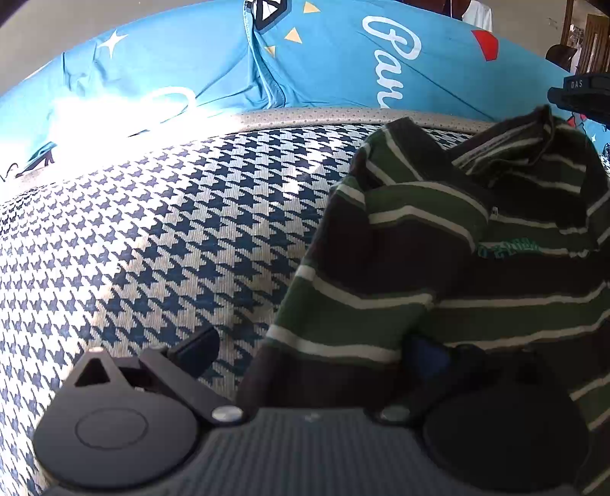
[request] Find the striped shirt. Give the pixel, then the depth in cm. Return JSON.
[reply] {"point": [439, 260], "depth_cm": 15}
[request] Give a pixel on the houndstooth cover, and its distance along the optical axis in cm. Return JSON.
[reply] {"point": [153, 248], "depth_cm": 19}
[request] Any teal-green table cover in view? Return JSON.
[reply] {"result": false}
